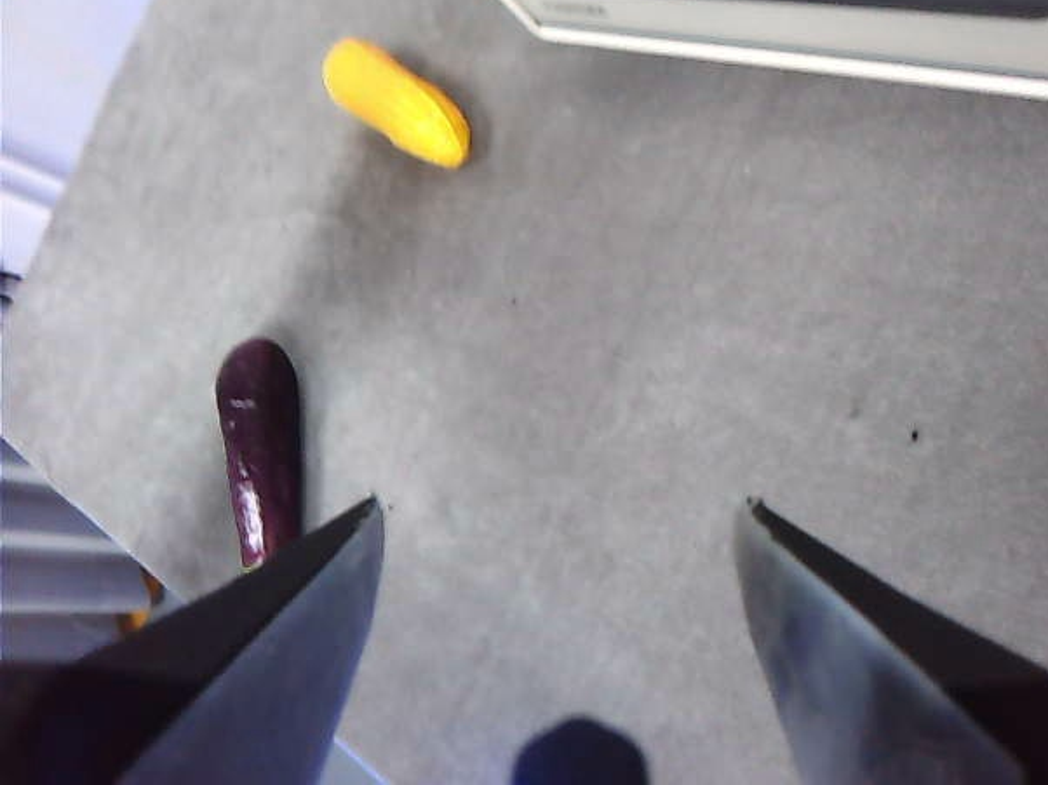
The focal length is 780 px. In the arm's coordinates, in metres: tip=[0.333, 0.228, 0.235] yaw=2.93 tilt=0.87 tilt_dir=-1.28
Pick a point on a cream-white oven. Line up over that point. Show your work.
Cream-white oven: pixel (782, 28)
Spot straight below the gripper: (837, 605)
Error right in the image ≈ 0.016 m (as if seen from straight overhead; perspective puts the point's pixel left of the landing spot)
Error up in the image ≈ 0.225 m
Image right, in the arm's axes = (cos(yaw), sin(yaw)) = (cos(2.93), sin(2.93)) = (-0.978, 0.210)
Image up, in the arm's axes = (-sin(yaw), cos(yaw)) = (-0.210, -0.978)
Move = error right · image right + error up · image up = 0.016 · (-0.978, 0.210) + 0.225 · (-0.210, -0.978) = (-0.063, -0.217) m
Goal = tip + move = (0.333, 0.228) + (-0.063, -0.217) = (0.270, 0.011) m
Length of the move = √((-0.063)² + (-0.217)²) = 0.226 m
Lined up already (within 0.02 m)? 0.226 ≥ 0.02, so no
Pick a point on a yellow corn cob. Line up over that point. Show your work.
Yellow corn cob: pixel (397, 105)
Spot straight below the gripper: (837, 605)
Error right in the image ≈ -0.207 m
Error up in the image ≈ 0.283 m
Image right, in the arm's axes = (cos(yaw), sin(yaw)) = (cos(2.93), sin(2.93)) = (-0.978, 0.210)
Image up, in the arm's axes = (-sin(yaw), cos(yaw)) = (-0.210, -0.978)
Move = error right · image right + error up · image up = -0.207 · (-0.978, 0.210) + 0.283 · (-0.210, -0.978) = (0.143, -0.320) m
Goal = tip + move = (0.333, 0.228) + (0.143, -0.320) = (0.476, -0.092) m
Length of the move = √(0.143² + (-0.320)²) = 0.350 m
Lined up already (within 0.02 m)? 0.350 ≥ 0.02, so no
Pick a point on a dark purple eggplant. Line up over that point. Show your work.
Dark purple eggplant: pixel (258, 446)
Spot straight below the gripper: (837, 605)
Error right in the image ≈ -0.309 m
Error up in the image ≈ 0.095 m
Image right, in the arm's axes = (cos(yaw), sin(yaw)) = (cos(2.93), sin(2.93)) = (-0.978, 0.210)
Image up, in the arm's axes = (-sin(yaw), cos(yaw)) = (-0.210, -0.978)
Move = error right · image right + error up · image up = -0.309 · (-0.978, 0.210) + 0.095 · (-0.210, -0.978) = (0.282, -0.158) m
Goal = tip + move = (0.333, 0.228) + (0.282, -0.158) = (0.615, 0.070) m
Length of the move = √(0.282² + (-0.158)²) = 0.323 m
Lined up already (within 0.02 m)? 0.323 ≥ 0.02, so no
